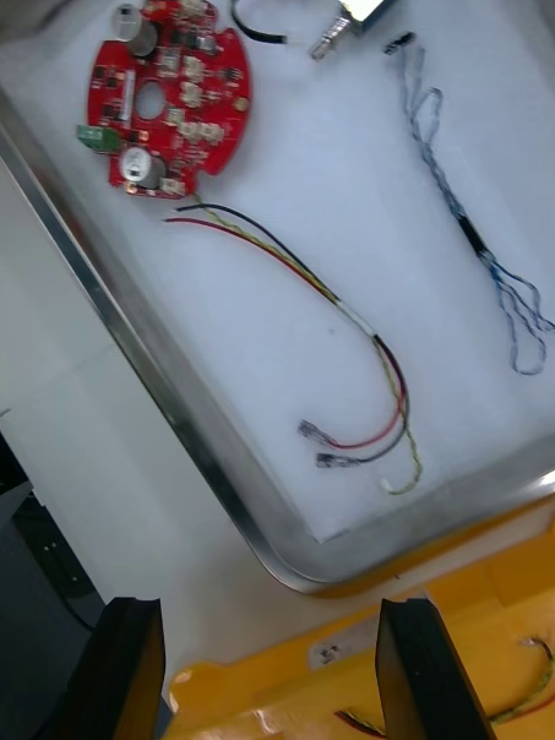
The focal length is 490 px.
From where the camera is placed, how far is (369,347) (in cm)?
24.9

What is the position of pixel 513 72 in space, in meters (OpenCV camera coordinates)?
(0.109, -0.137, 0.223)

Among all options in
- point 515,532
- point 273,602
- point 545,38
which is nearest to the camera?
point 545,38

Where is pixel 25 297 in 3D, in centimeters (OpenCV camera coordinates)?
(-14.6, -4.2, 27.7)

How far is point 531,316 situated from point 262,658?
23.9 cm

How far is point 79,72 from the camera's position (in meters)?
0.25

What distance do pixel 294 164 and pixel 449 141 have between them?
7.4 centimetres

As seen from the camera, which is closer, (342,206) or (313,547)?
(342,206)

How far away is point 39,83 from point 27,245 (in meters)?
0.08

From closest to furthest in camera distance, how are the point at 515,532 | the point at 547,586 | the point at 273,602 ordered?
the point at 547,586 → the point at 515,532 → the point at 273,602

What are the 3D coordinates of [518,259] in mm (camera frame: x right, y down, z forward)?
(116, -53, 234)

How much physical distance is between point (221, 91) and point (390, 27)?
0.09 meters

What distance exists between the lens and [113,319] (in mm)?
236

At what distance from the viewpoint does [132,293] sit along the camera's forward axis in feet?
0.84

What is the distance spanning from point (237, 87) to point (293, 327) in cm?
11.7

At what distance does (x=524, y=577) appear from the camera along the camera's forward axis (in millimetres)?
212

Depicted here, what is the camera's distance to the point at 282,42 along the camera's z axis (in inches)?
9.22

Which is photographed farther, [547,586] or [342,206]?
[342,206]

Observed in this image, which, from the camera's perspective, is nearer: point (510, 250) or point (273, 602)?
point (510, 250)

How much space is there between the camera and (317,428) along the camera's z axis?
0.26m

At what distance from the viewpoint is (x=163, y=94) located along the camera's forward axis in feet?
0.78

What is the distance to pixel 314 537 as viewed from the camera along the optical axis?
268 mm

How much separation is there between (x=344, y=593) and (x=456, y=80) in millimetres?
256
